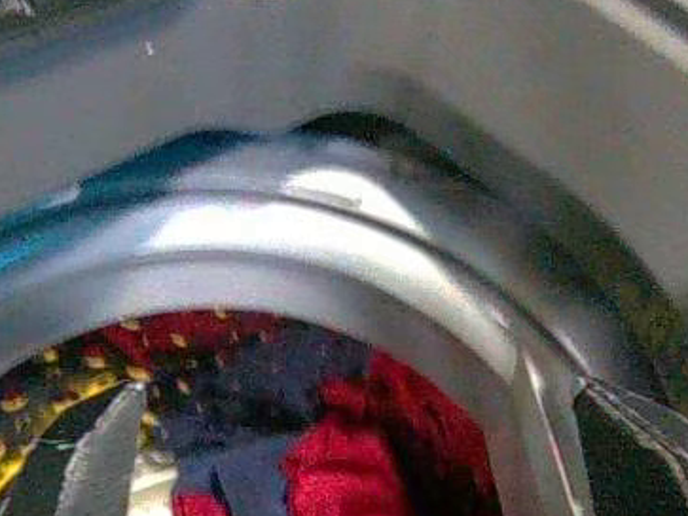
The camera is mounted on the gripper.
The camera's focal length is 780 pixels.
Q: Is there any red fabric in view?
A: Yes, there is.
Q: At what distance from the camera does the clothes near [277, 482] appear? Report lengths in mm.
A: Approximately 576 mm.
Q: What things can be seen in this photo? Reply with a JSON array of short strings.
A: ["shiny rounded rim", "red fabric", "dark blue-grey fabric", "yellow and black patterned area", "gripper fingers", "grey panel"]
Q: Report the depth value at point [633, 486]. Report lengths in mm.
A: Point [633, 486] sits about 93 mm away.
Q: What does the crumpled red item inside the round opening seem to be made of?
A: It seems to be made of cloth.
